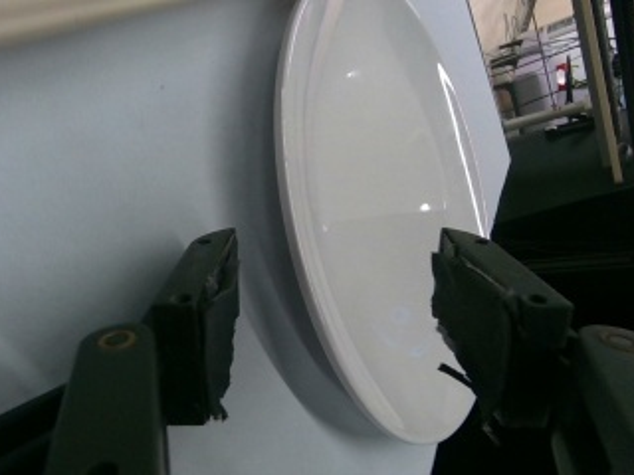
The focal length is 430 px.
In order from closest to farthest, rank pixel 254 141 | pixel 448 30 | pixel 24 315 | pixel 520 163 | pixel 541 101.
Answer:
pixel 24 315
pixel 254 141
pixel 448 30
pixel 520 163
pixel 541 101

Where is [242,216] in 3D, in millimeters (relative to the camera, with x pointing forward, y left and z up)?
(122, 21, 6)

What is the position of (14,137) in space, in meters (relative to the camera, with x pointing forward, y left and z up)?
(0.076, 0.056, 0.018)

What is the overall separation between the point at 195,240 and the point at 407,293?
4.78 inches

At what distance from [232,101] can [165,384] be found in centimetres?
8.6

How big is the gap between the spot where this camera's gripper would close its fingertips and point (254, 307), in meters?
0.027

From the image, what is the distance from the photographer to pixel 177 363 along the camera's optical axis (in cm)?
6.6

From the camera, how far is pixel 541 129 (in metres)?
1.852

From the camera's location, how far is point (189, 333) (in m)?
0.065

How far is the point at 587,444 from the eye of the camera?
0.207 ft

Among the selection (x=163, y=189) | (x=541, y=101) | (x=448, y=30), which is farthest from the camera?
(x=541, y=101)

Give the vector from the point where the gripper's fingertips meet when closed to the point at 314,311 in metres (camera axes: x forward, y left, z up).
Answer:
(0.010, 0.005, -0.013)

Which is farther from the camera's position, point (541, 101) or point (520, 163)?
point (541, 101)

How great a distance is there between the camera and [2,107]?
7.5cm

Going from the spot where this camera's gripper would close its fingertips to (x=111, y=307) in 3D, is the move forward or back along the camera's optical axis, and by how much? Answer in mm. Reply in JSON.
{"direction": "back", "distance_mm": 25}

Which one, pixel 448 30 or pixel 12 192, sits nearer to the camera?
pixel 12 192

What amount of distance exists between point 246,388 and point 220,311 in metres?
0.050

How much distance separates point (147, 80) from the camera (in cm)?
10.2

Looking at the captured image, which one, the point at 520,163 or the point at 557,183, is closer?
the point at 557,183

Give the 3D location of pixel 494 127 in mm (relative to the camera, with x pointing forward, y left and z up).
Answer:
(409, -166, 103)

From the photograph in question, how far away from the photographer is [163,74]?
0.106 m

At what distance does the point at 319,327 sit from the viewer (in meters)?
0.123

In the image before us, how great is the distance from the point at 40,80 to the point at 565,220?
1.525 m

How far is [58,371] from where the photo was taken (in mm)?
78

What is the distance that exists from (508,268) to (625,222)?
143.0cm

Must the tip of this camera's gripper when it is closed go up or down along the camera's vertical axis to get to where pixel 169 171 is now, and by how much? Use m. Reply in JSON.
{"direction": "up", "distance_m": 0.025}

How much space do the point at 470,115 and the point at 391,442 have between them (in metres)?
0.260
